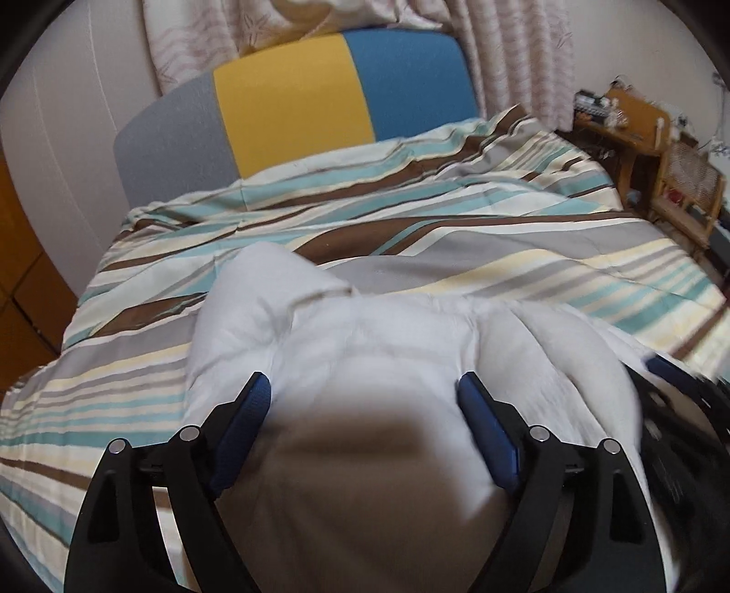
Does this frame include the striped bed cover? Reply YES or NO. YES
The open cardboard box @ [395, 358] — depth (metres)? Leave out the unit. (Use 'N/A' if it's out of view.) N/A
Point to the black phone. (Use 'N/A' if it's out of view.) N/A
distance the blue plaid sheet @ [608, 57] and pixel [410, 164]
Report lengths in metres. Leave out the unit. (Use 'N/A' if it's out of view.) N/A
